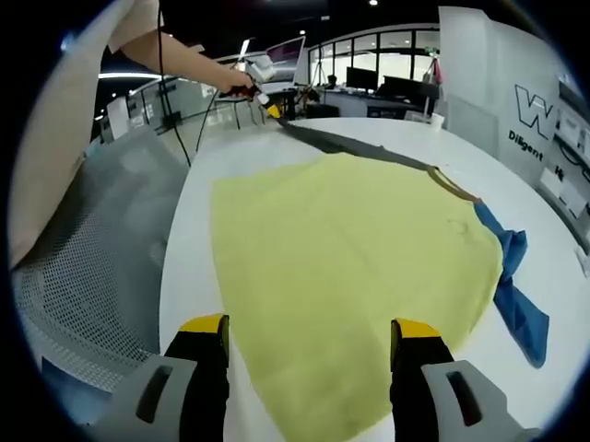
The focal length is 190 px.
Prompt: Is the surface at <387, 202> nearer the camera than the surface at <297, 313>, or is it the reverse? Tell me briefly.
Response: the surface at <297, 313>

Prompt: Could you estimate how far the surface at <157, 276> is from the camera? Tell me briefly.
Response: I'd say 18.8 cm.

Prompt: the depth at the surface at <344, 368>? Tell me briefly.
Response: Somewhere near 11.3 cm.

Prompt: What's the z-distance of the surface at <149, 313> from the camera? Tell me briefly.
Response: Roughly 14.7 cm.

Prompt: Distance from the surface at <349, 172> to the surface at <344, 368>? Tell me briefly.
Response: I'd say 28.3 cm.

